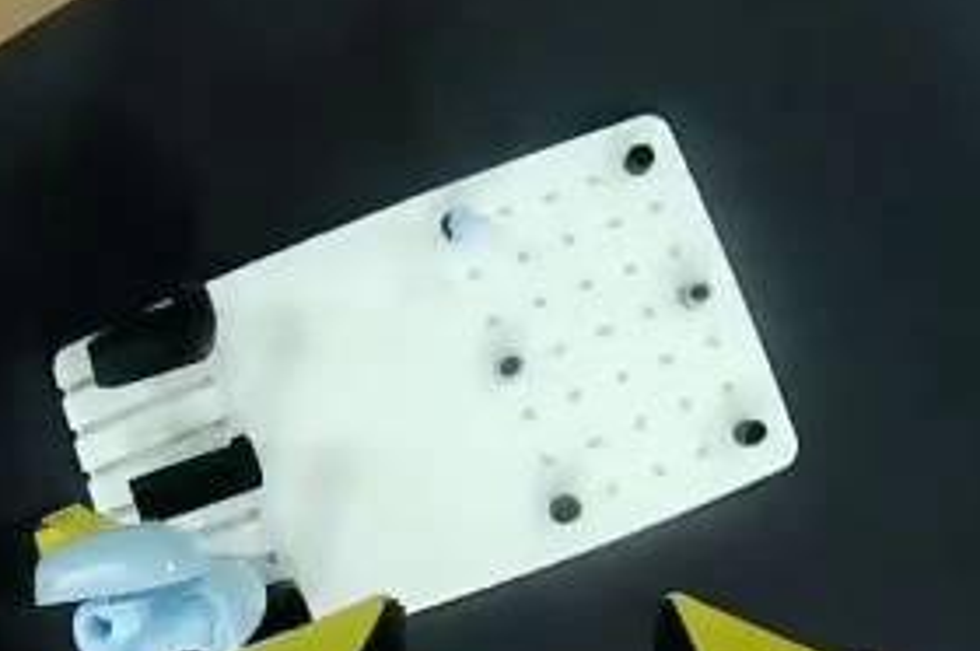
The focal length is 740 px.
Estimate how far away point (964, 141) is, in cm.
32.0
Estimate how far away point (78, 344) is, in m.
0.28
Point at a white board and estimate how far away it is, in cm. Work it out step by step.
Location: (435, 379)
Endpoints: (352, 225), (488, 585)
Apparent span = sqrt((488 - 352)^2 + (585 - 225)^2) = 385 px
Physical span: about 15.7 cm
Distance from the camera = focal length * physical span / apparent span = 740 * 15.7 / 385 = 30.2 cm
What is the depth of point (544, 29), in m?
0.31
